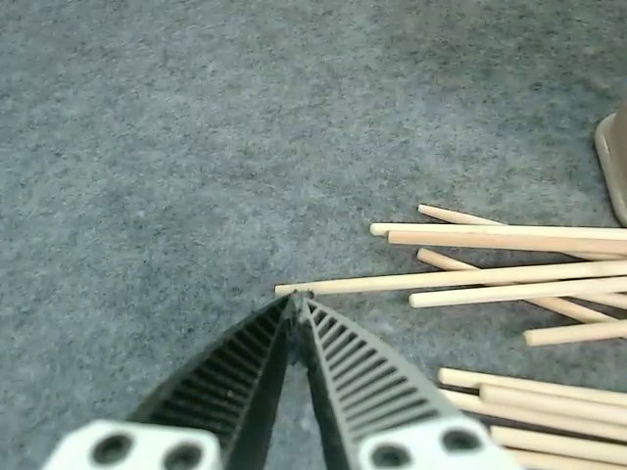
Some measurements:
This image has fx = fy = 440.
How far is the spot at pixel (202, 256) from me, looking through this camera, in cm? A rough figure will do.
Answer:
The depth is 20cm.
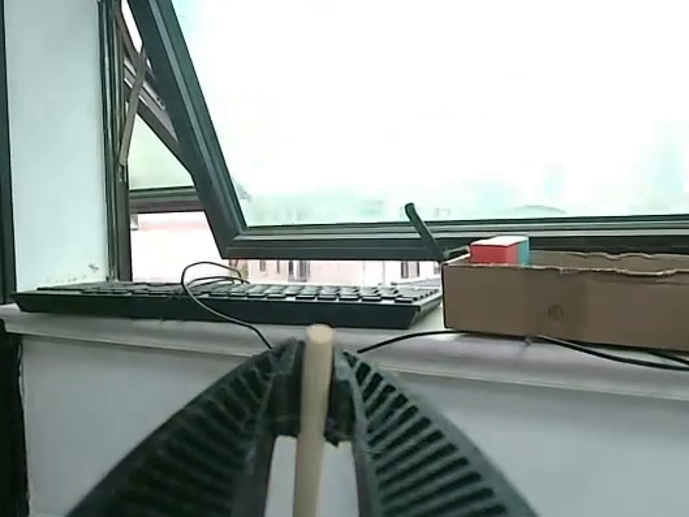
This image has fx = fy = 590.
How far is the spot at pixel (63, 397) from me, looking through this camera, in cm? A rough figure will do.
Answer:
The depth is 66cm.
